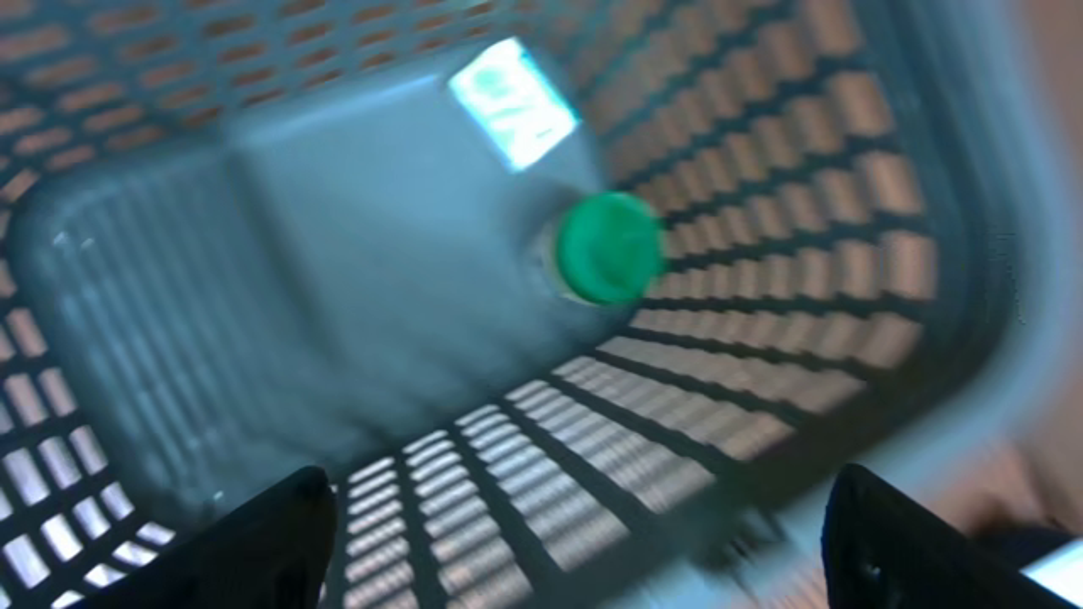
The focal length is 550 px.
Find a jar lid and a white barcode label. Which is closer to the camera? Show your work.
Jar lid: pixel (611, 259), depth ≈ 32.3 cm
White barcode label: pixel (501, 90), depth ≈ 39.1 cm
Compare the depths: 32.3 < 39.1
Closer: jar lid
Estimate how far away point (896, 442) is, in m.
0.170
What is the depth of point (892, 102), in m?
0.215
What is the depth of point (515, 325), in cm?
38.8
